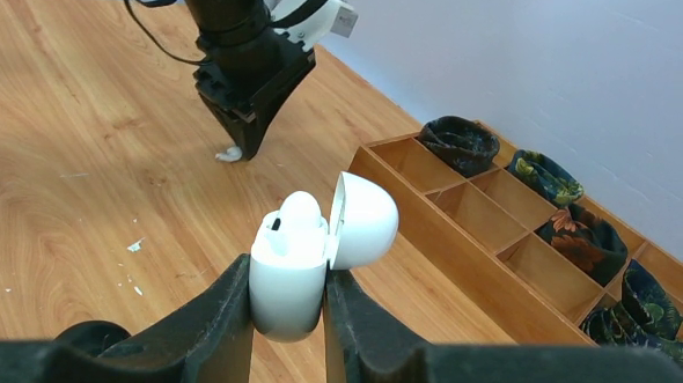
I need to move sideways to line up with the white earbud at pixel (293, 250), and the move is 0.2cm to the right.
